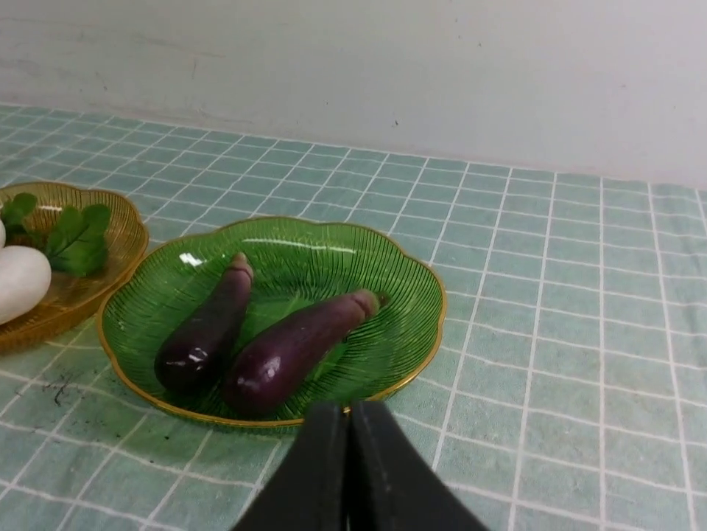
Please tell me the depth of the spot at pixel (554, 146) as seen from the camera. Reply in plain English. From the viewpoint of this photo, the spot at pixel (554, 146) is 30.0 inches away.
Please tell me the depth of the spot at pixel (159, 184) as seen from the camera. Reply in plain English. From the viewpoint of this photo, the spot at pixel (159, 184) is 28.7 inches away.
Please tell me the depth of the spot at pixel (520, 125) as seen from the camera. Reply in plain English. From the viewpoint of this photo, the spot at pixel (520, 125) is 29.9 inches away.
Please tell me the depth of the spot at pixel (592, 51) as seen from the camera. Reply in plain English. From the viewpoint of this photo, the spot at pixel (592, 51) is 27.5 inches away.
